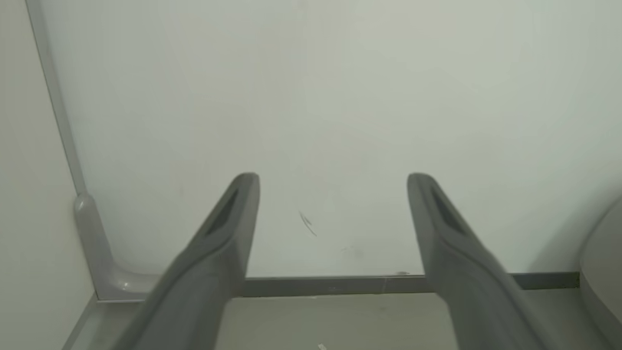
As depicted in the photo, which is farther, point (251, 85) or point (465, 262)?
point (251, 85)

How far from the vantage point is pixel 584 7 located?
45.4 cm

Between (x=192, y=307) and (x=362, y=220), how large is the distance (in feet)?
1.96

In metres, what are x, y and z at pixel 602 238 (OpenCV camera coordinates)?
(0.505, 0.113, 0.618)

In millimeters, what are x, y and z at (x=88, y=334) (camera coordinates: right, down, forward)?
(-340, 243, 621)

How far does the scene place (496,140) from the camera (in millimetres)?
573

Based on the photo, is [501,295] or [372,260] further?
[372,260]

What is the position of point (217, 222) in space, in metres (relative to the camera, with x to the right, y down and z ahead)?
(-0.022, 0.011, 0.093)

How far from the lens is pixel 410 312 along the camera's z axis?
720 mm

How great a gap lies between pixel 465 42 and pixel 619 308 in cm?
50.0

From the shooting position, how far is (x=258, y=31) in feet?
1.57

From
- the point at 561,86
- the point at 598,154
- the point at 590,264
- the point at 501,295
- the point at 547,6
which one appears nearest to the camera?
the point at 501,295

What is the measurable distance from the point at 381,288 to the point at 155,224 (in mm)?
426

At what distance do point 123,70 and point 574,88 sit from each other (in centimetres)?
64.8

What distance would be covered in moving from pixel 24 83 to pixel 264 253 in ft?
1.40

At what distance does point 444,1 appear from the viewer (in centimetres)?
45.5

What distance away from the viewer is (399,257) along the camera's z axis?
2.325 feet

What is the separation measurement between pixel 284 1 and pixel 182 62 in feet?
0.52

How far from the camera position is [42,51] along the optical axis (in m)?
0.47

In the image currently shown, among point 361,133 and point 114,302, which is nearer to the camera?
point 361,133

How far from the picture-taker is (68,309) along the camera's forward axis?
566 mm

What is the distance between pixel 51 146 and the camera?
0.51 m

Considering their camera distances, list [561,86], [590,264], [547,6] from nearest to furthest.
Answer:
1. [547,6]
2. [561,86]
3. [590,264]
